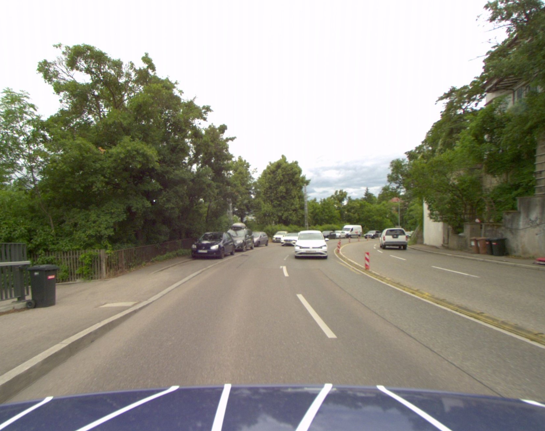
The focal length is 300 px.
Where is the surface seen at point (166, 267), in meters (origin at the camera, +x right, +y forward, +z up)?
(-4.83, 12.70, -2.34)

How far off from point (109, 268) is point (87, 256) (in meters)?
1.06

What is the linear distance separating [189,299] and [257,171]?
31.4m

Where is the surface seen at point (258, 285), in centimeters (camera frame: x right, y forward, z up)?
(-52, 931, -220)

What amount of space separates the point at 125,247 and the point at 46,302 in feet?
20.0

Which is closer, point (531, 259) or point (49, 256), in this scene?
point (49, 256)

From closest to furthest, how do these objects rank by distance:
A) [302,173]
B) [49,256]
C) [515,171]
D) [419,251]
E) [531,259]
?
[49,256] < [531,259] < [515,171] < [419,251] < [302,173]

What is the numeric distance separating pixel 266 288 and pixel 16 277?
244 inches

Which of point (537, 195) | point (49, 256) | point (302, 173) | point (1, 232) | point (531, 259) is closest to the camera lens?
point (1, 232)

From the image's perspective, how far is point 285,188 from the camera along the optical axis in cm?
5056

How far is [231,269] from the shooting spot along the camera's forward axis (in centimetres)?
1298

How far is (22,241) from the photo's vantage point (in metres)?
8.61

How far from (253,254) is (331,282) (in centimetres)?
1120

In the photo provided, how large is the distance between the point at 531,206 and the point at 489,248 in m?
3.00

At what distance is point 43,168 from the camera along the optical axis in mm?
8947

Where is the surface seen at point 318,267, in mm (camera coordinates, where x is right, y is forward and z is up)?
(1937, 13904, -2395)

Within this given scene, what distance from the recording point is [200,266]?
43.5 ft

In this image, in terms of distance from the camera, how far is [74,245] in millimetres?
9585

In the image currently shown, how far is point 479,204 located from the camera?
2050 cm

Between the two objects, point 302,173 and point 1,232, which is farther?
point 302,173

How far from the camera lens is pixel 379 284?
9632mm

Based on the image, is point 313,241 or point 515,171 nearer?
point 313,241

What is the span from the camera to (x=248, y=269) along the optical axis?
12.9 meters
